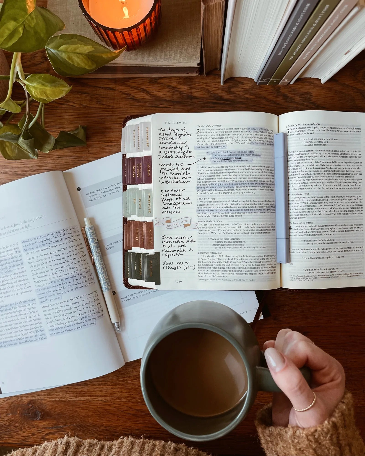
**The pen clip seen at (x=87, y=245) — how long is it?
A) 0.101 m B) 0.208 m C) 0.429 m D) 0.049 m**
D)

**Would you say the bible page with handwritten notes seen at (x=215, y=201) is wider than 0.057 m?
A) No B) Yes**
B)

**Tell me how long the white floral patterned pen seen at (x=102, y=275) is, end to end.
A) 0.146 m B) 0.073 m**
A)

